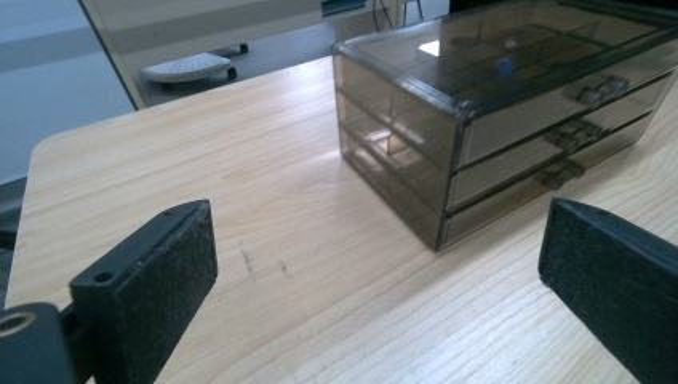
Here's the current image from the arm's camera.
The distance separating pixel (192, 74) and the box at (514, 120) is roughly 1738 millimeters.
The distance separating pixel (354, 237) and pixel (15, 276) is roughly 241 millimeters.
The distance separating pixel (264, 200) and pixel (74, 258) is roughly 143 millimeters.
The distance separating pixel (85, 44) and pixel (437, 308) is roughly 1293 millimeters.
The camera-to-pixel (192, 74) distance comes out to 1645 millimeters.
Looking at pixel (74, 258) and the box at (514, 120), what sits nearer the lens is the box at (514, 120).
